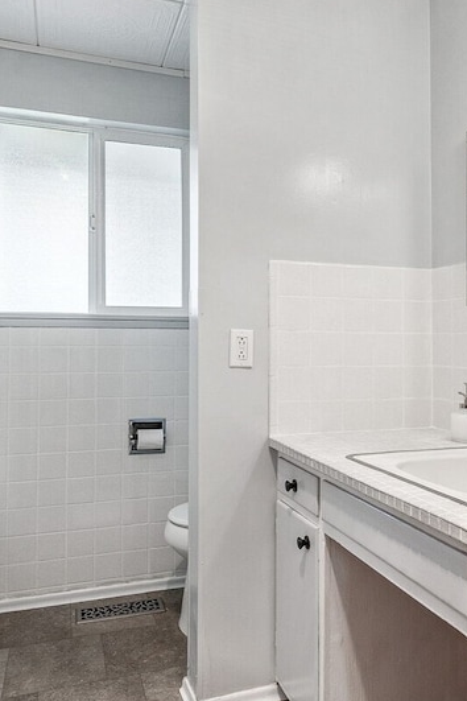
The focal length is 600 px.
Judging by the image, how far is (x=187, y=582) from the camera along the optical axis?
2013mm

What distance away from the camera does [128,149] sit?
9.74 ft

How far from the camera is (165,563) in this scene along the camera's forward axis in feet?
9.43

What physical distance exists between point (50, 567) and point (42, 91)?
2117mm

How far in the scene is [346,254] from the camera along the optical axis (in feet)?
6.60

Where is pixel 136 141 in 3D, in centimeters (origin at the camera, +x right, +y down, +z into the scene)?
(-47, -102, 296)

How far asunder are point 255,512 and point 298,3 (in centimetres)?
168

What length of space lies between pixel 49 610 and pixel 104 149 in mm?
2104

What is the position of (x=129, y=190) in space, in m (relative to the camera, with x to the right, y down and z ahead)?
(-0.50, -0.79, 2.98)

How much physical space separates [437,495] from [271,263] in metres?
1.01

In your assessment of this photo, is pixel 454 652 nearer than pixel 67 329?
Yes

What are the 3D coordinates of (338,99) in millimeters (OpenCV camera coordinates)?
(358, -850, 2005)

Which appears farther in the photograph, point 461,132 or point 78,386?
point 78,386

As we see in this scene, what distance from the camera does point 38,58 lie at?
2.74 metres

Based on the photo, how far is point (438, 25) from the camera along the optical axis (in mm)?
2076

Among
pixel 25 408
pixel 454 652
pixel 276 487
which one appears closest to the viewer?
pixel 454 652

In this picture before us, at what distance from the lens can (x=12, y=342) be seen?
2686 mm

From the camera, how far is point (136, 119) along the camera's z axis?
9.43ft

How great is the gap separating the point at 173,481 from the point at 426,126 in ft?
6.22

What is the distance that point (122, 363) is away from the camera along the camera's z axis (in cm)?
284

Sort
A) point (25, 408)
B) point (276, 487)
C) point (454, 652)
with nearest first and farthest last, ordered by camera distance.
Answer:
point (454, 652) < point (276, 487) < point (25, 408)

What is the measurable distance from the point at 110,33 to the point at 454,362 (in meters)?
1.97

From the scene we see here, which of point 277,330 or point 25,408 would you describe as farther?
point 25,408
